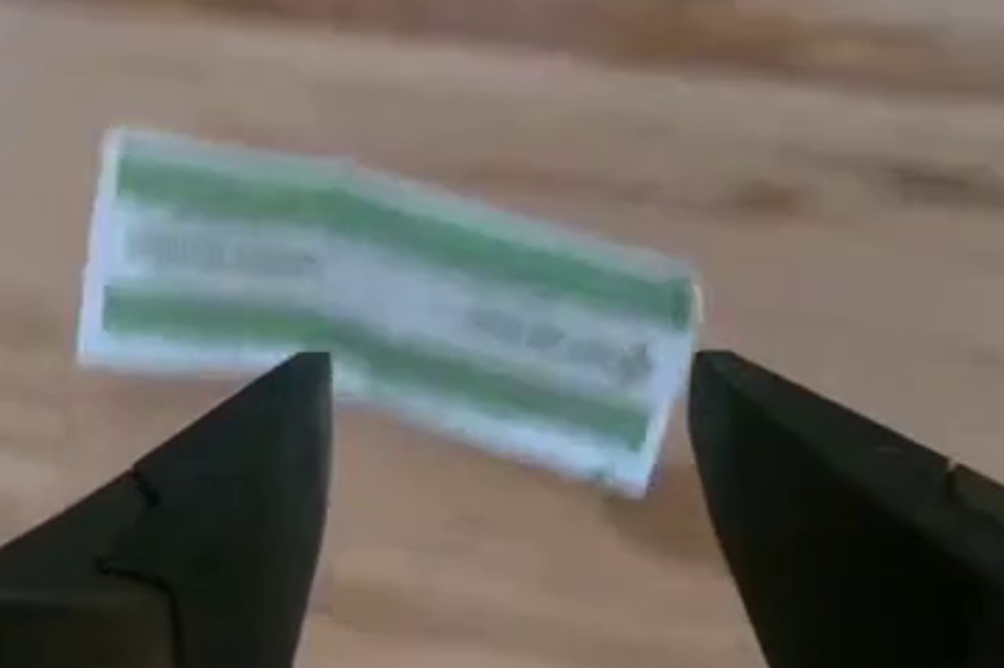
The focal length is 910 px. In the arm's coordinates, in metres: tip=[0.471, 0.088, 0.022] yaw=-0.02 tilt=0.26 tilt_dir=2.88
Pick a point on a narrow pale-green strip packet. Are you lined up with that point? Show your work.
Narrow pale-green strip packet: pixel (378, 297)
Where the gripper would land: (558, 302)
Offset right in the image ≈ -0.028 m
Offset up in the image ≈ -0.002 m
Image right, in the arm's axes = (cos(yaw), sin(yaw)) = (cos(-0.02), sin(-0.02)) = (1.000, -0.020)
Image up, in the arm's axes = (-sin(yaw), cos(yaw)) = (0.020, 1.000)
Move = offset right · image right + offset up · image up = -0.028 · (1.000, -0.020) + (-0.002) · (0.020, 1.000) = (-0.028, -0.001) m
Target = tip + move = (0.471, 0.088) + (-0.028, -0.001) = (0.443, 0.087) m
Length of the move = √((-0.028)² + (-0.001)²) = 0.028 m
Lined up (within 0.02 m)? 0.028 ≥ 0.02, so no
